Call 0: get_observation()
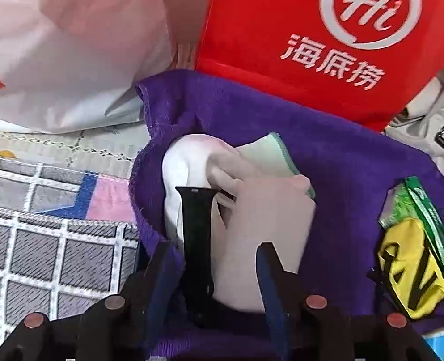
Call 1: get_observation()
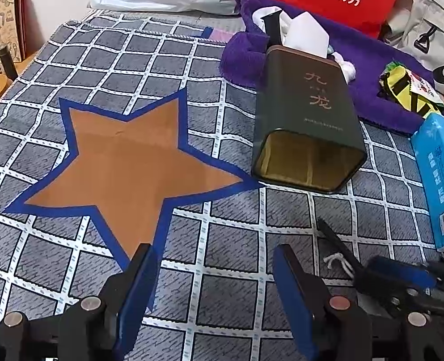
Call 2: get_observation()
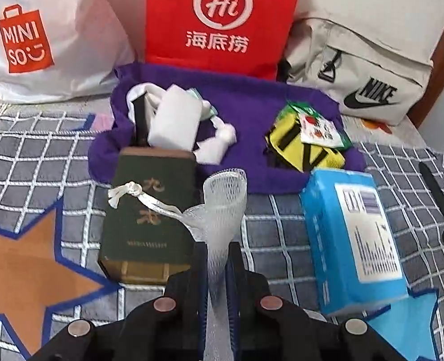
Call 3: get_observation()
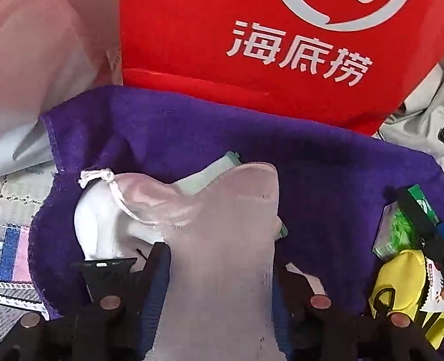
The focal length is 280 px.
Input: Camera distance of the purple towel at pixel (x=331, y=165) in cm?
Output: about 22.3 cm
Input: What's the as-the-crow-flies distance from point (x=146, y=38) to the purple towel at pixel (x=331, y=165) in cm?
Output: about 17.5 cm
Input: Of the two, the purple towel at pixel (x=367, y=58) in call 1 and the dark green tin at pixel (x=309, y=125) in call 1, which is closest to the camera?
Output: the dark green tin
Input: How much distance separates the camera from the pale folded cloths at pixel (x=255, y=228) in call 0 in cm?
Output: about 15.7 cm
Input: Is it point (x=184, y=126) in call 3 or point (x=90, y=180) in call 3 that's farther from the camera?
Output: point (x=184, y=126) in call 3
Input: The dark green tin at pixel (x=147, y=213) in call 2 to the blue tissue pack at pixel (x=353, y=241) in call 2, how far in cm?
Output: about 19.4 cm
